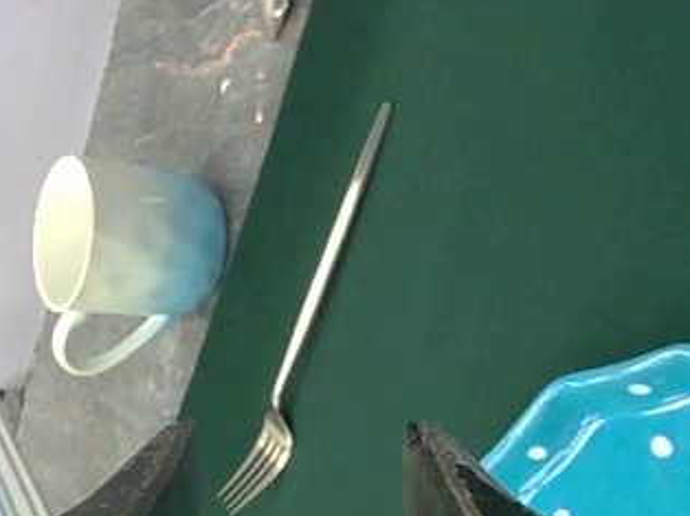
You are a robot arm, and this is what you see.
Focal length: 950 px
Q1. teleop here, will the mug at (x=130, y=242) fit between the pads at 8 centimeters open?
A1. No

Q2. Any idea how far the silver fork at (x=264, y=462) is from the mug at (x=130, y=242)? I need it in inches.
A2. 5.5 inches

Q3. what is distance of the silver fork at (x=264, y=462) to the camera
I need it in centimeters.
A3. 50.6 centimeters

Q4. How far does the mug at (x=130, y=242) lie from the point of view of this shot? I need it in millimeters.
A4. 522 millimeters

